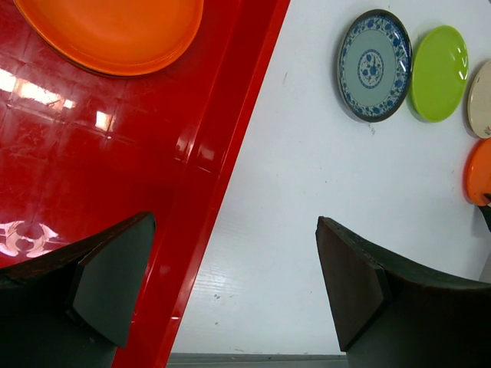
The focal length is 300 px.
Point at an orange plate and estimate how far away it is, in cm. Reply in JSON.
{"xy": [116, 37], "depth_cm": 24.7}
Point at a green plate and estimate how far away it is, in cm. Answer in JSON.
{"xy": [440, 69], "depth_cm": 49.8}
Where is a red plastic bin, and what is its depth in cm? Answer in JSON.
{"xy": [97, 149], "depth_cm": 29.3}
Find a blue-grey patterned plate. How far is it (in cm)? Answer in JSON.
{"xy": [376, 53], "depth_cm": 43.2}
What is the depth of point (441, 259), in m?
0.639
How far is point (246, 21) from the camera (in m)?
0.311
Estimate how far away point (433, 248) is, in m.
0.614
